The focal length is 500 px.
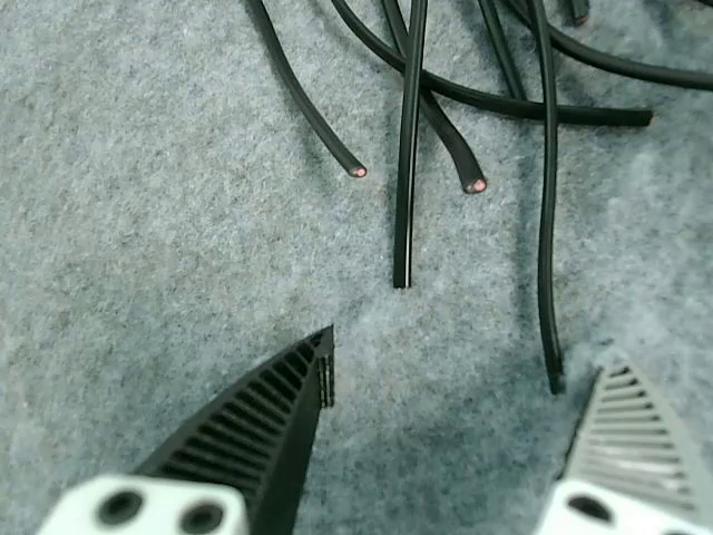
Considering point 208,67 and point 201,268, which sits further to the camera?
point 208,67

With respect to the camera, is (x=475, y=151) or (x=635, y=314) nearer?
(x=635, y=314)

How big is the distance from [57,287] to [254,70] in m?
0.105

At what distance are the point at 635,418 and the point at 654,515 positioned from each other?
0.97 inches

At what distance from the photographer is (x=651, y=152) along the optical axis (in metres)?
0.131

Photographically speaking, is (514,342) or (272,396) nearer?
(272,396)

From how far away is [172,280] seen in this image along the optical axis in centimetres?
16.7

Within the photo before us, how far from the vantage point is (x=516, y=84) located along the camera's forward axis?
0.144 meters

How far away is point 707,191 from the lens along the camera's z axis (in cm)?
12.4

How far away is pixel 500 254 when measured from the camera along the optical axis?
0.135 metres

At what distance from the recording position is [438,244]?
14.2 cm

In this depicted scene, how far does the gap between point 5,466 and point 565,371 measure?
17.9 centimetres

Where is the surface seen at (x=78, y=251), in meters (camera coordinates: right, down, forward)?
(-0.100, -0.006, 0.184)

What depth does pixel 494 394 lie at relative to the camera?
127mm

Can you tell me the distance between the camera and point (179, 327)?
16.1cm

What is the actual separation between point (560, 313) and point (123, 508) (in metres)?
0.103

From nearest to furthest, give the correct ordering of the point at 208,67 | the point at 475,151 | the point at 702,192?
the point at 702,192, the point at 475,151, the point at 208,67

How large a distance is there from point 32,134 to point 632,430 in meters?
0.235

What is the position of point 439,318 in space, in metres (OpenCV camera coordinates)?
(0.023, 0.014, 0.136)

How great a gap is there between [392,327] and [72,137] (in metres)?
0.154

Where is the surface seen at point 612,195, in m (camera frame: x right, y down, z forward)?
(0.066, -0.019, 0.131)

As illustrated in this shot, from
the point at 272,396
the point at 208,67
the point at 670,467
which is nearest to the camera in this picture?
the point at 670,467

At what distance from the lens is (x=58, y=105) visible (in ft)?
0.689
